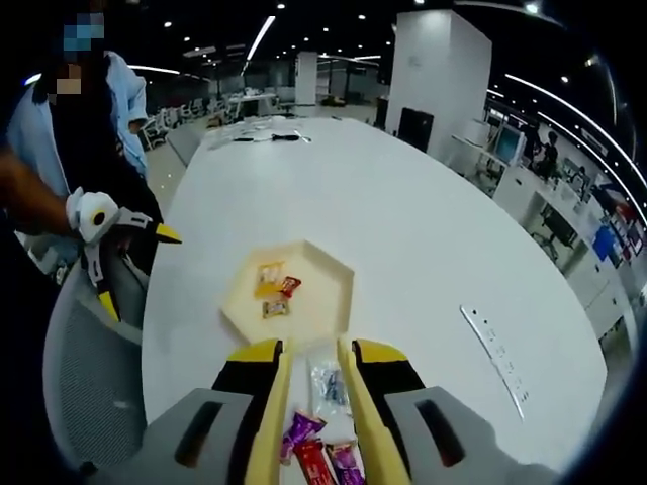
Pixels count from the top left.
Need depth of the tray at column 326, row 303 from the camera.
Approximately 33.5 centimeters.
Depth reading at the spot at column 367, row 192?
Approximately 61.1 centimeters.
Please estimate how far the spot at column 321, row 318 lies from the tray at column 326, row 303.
Approximately 2.8 centimeters.
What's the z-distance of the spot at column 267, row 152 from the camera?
Approximately 84.9 centimeters.
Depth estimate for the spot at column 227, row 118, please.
Approximately 440.9 centimeters.
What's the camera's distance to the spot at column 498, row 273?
Approximately 39.6 centimeters.
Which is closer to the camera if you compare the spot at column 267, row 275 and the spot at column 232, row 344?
The spot at column 232, row 344.
